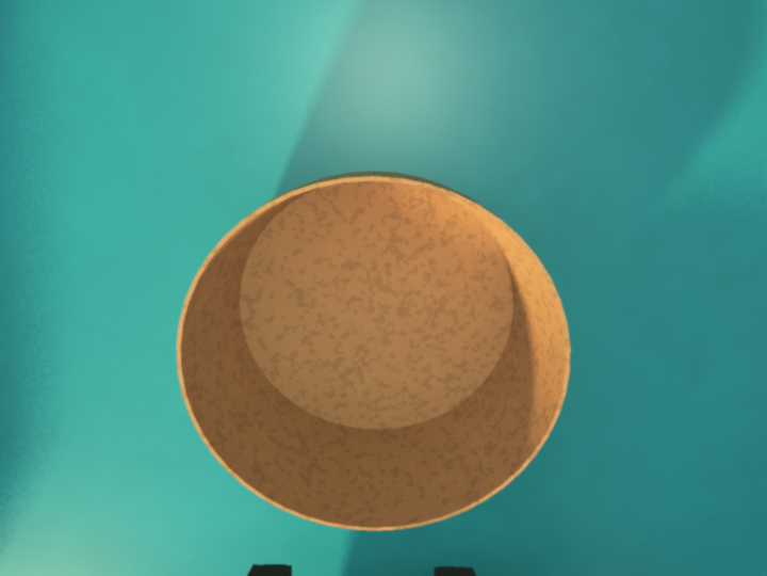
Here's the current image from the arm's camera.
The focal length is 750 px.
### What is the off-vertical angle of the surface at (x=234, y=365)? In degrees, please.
13

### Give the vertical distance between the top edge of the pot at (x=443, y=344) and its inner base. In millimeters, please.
41

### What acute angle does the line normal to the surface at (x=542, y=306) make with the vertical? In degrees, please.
79

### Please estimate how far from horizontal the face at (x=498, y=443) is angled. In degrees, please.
80

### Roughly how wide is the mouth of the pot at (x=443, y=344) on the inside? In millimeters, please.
104

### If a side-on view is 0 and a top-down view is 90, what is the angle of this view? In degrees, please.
69

